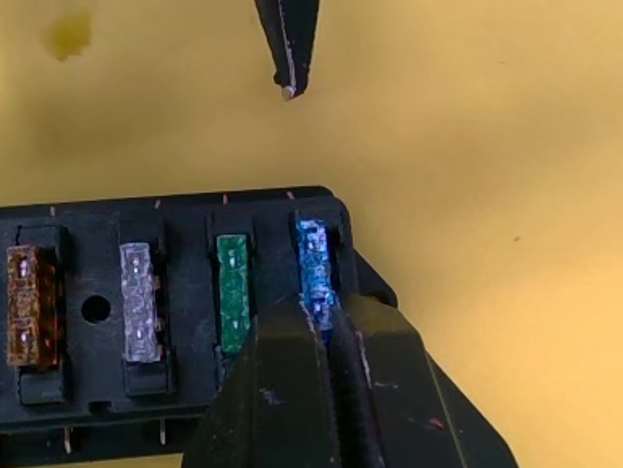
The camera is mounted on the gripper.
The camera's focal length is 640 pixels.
- Camera-to-blue end fuse near (311, 271) range? Answer in mm.
- Around 104 millimeters.
- Depth reading at the surface at (232, 313)? Answer in mm.
- Around 102 millimeters.
- Give me the depth of the surface at (110, 408). Answer in mm.
- Around 97 millimeters.
- I'm trying to figure out if the surface at (410, 203) or the surface at (293, 28) is closer to the camera. Which?
- The surface at (293, 28).
- How far away from the viewer does the surface at (444, 245) sit? Answer in mm.
- Around 135 millimeters.
- does the surface at (36, 310) exceed 40 millimeters in distance from the camera
(Y/N)
- Y.
- how far is it the surface at (36, 310) to the blue end fuse near (311, 271)
Answer in mm.
- Around 43 millimeters.
- I'd like to know the distance between the surface at (232, 313) and the surface at (293, 28). Answer in mm.
- Around 49 millimeters.
